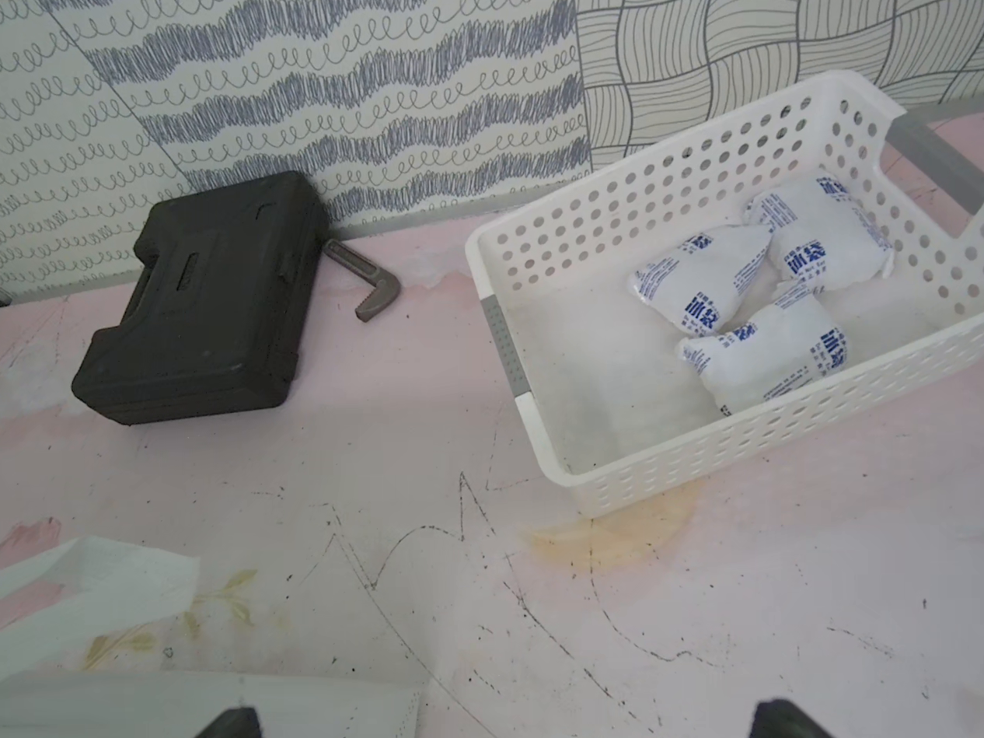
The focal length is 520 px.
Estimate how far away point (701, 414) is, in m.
0.37
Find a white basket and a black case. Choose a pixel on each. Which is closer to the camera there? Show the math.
White basket: at (629, 429), depth: about 37.9 cm
Black case: at (199, 351), depth: about 43.8 cm
Comparison: 37.9 < 43.8
Answer: white basket
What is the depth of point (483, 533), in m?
0.37
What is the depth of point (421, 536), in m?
0.39
